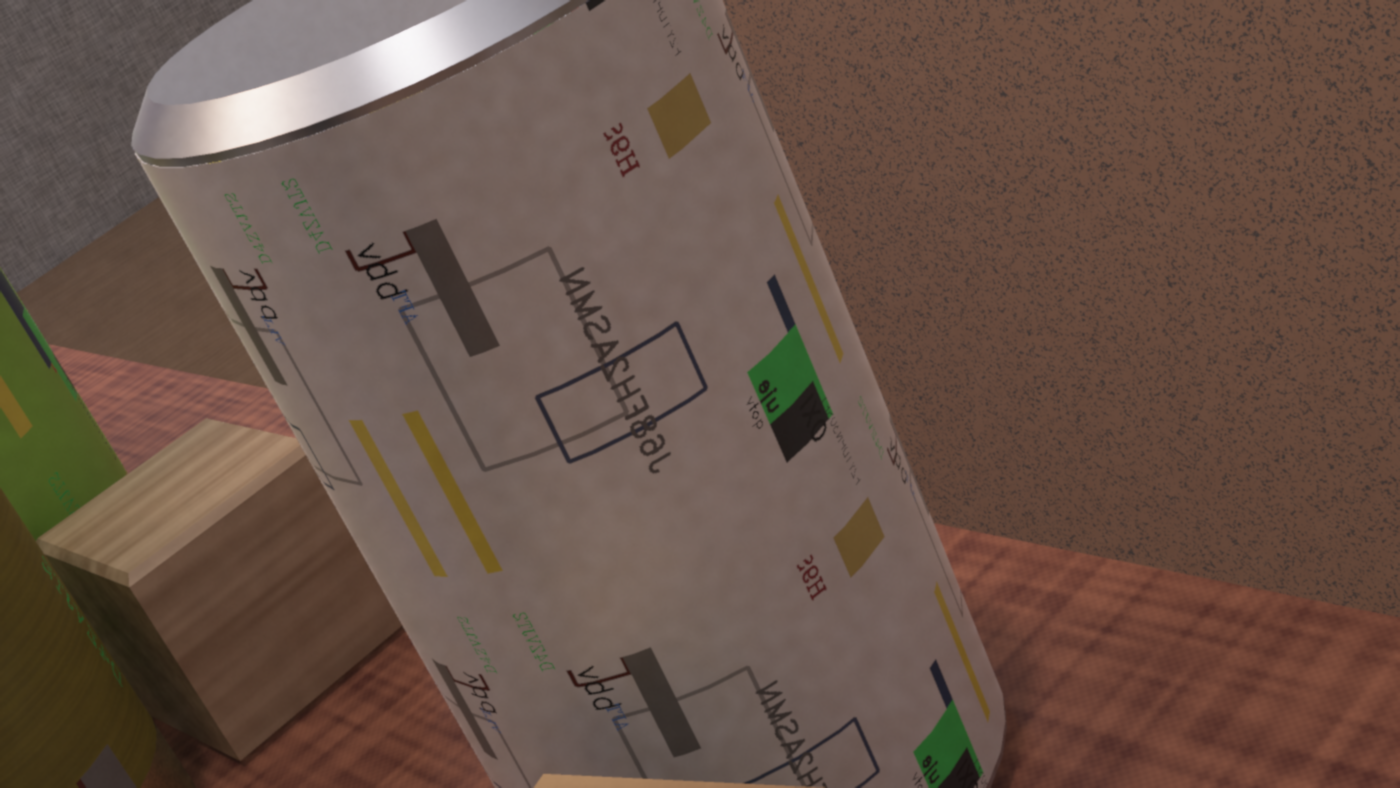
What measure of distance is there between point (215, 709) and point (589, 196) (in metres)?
0.16

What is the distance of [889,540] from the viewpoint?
8.84 inches

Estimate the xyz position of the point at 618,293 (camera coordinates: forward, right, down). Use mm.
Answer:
(195, -8, -10)

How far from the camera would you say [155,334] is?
3.12 meters

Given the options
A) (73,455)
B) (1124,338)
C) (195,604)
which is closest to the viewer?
(195,604)

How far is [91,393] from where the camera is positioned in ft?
1.73

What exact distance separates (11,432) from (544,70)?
0.19 meters

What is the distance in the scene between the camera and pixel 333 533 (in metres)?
0.33

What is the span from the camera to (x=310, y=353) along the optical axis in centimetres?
20.0

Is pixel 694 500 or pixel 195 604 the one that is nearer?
pixel 694 500

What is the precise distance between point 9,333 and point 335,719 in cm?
9.4

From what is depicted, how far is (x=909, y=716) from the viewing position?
0.747ft

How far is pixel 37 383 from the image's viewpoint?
351 mm

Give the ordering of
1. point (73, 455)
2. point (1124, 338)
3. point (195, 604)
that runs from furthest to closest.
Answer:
point (1124, 338), point (73, 455), point (195, 604)

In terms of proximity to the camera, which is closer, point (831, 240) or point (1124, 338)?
point (1124, 338)

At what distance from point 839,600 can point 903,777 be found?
26mm

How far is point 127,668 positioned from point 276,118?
18.3cm

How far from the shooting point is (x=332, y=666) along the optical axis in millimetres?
333

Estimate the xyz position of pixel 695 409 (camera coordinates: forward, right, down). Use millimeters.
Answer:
(202, 0, 2)

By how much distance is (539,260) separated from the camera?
19.1 centimetres

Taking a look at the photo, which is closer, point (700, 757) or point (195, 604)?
point (700, 757)

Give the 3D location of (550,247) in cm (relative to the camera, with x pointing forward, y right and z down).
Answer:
(19.1, -1.5, -1.5)

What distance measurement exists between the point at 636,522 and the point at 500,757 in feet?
0.14
